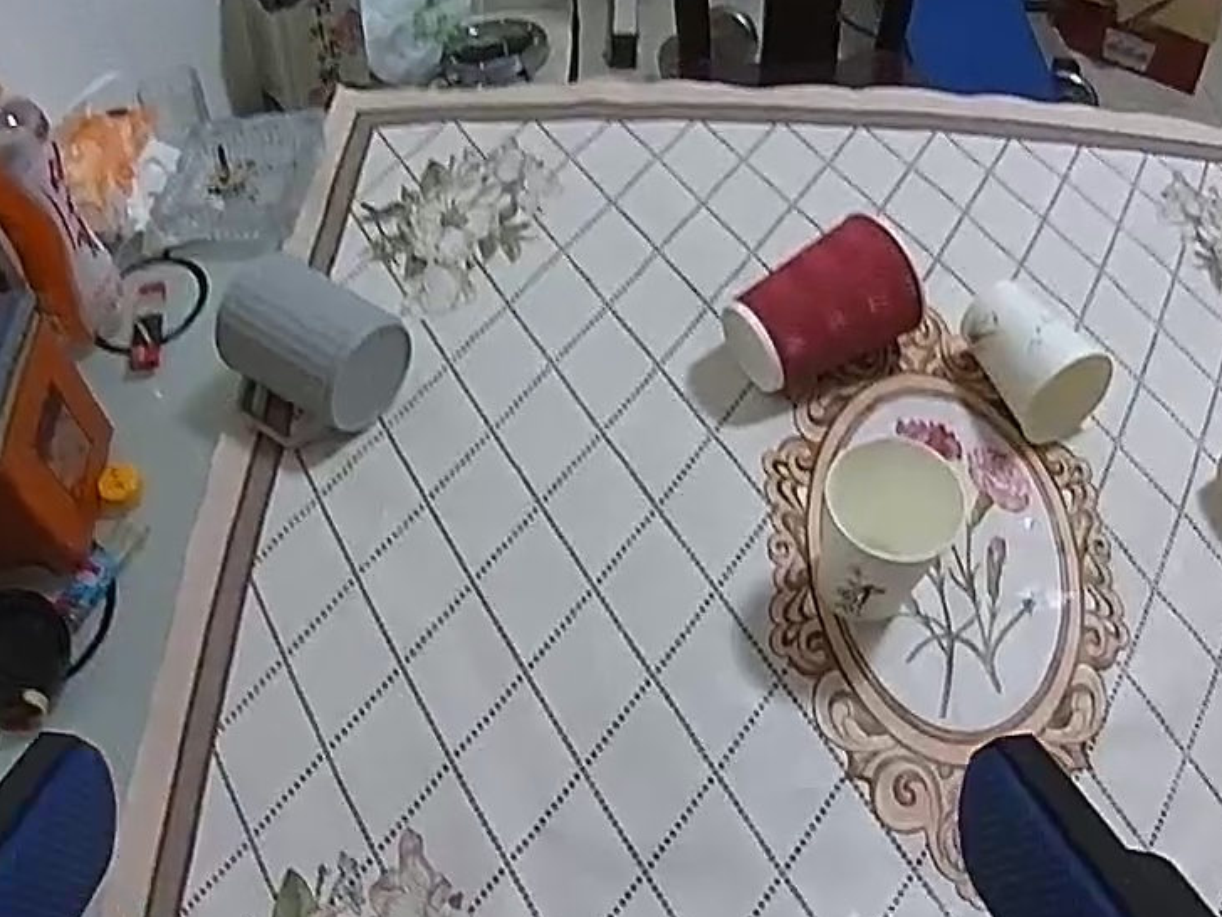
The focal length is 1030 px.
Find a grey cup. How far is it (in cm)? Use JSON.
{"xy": [314, 363], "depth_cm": 59.3}
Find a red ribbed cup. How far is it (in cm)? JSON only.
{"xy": [826, 318], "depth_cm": 59.5}
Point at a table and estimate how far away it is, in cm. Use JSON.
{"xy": [524, 645], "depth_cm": 55.1}
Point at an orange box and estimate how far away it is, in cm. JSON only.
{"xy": [12, 461], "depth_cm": 52.2}
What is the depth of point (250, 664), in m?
0.555
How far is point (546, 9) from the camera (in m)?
1.483
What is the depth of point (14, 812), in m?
0.090
